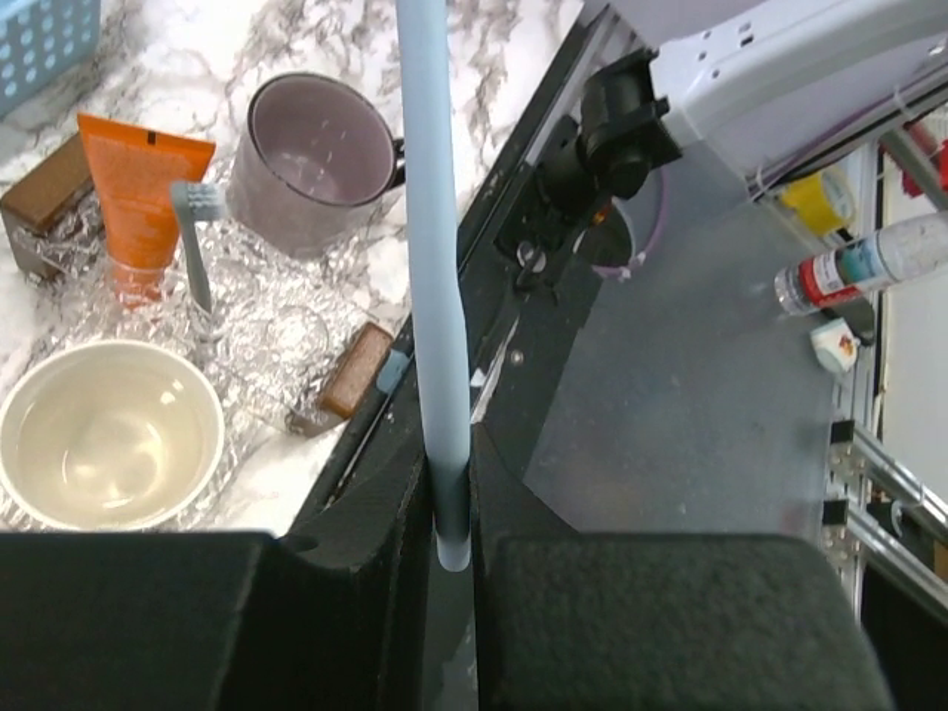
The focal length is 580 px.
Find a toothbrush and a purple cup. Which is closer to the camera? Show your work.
Toothbrush: pixel (196, 200), depth ≈ 19.6 cm
Purple cup: pixel (317, 159), depth ≈ 41.7 cm
Depths: 19.6 < 41.7
Closer: toothbrush
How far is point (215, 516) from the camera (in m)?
0.340
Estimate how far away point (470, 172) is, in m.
0.519
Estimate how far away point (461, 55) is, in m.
0.551
